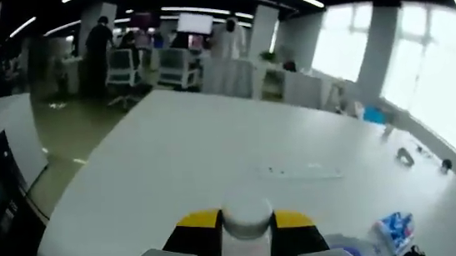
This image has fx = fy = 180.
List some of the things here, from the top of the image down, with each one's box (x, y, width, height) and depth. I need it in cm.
1. monitor screen: [178, 13, 35, 21]; 252.6 cm
2. monitor screen: [129, 13, 29, 16]; 231.9 cm
3. monitor screen: [188, 35, 15, 15]; 278.3 cm
4. white office chair: [152, 48, 47, 40]; 215.8 cm
5. white office chair: [106, 49, 34, 59]; 194.4 cm
6. green potted plant: [259, 51, 18, 12]; 325.4 cm
7. white office chair: [202, 59, 51, 39]; 142.5 cm
8. white office chair: [283, 72, 39, 37]; 148.8 cm

